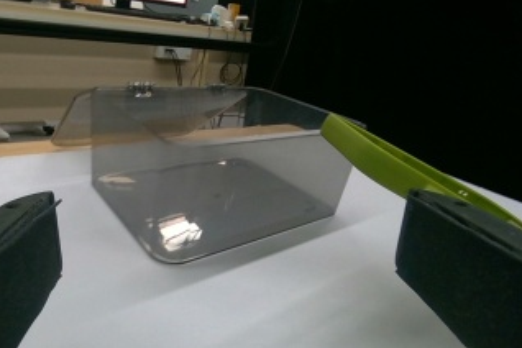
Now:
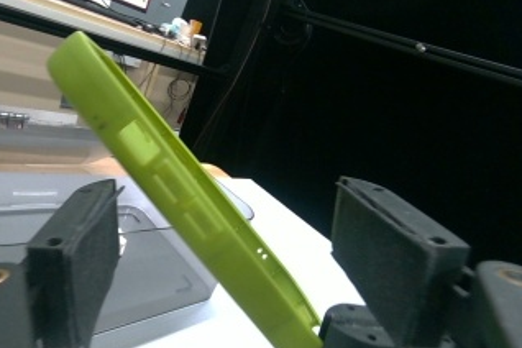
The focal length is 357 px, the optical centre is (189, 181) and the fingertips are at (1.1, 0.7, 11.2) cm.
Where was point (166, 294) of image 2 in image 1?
[297, 213]
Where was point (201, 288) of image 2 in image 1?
[323, 208]
